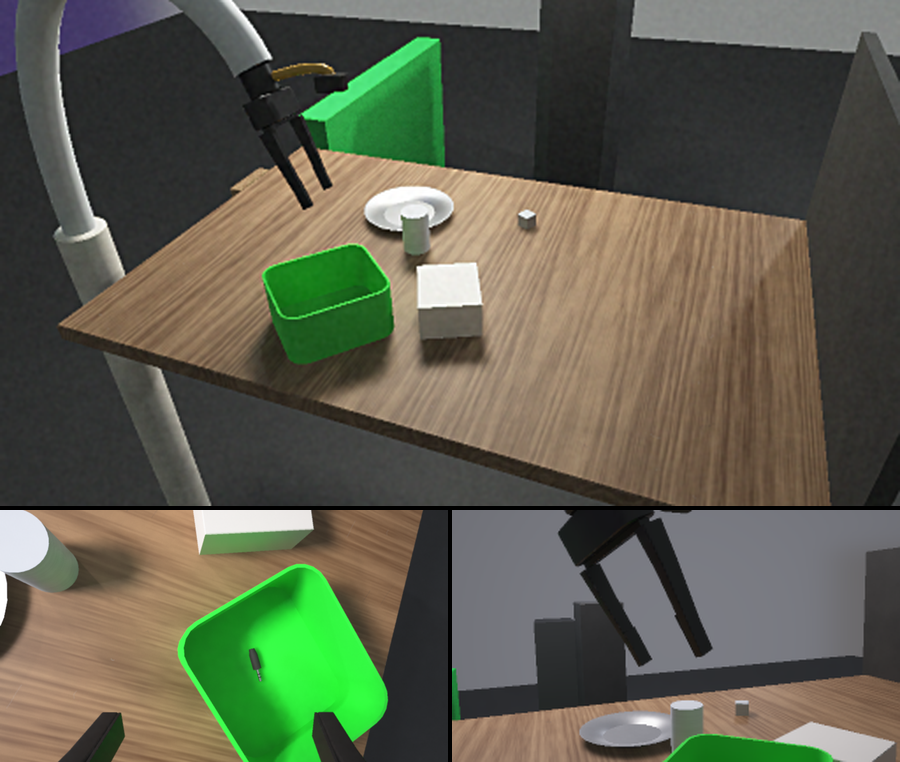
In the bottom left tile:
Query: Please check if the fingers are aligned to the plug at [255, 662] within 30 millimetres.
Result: no
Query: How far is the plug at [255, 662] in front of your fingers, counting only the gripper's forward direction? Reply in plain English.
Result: Close to 168 millimetres.
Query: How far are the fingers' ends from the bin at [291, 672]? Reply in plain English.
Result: I'd put it at 203 millimetres.
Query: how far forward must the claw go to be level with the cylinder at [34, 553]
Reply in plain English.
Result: 107 millimetres.
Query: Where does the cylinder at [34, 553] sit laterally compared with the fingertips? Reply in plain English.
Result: Should be 140 millimetres to the left.
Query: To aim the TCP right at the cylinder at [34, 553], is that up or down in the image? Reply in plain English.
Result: It's up.
